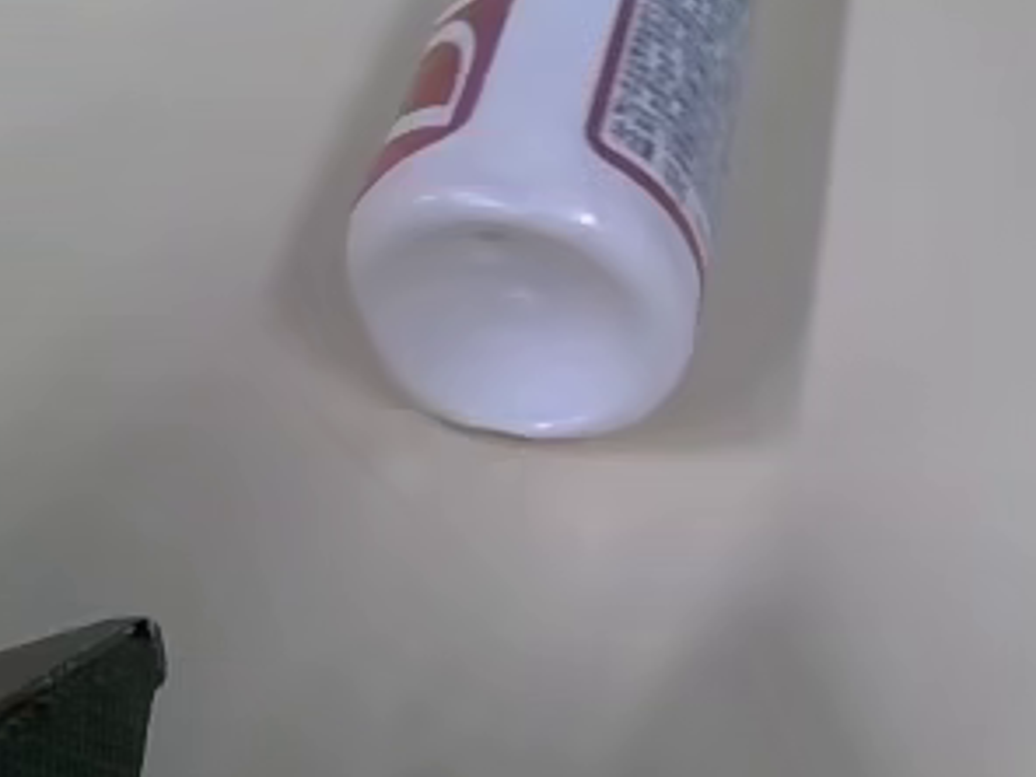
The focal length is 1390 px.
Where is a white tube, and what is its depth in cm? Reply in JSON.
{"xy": [530, 243], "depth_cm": 14.8}
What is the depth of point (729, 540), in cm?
16.5
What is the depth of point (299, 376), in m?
0.18
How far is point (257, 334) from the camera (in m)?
0.18
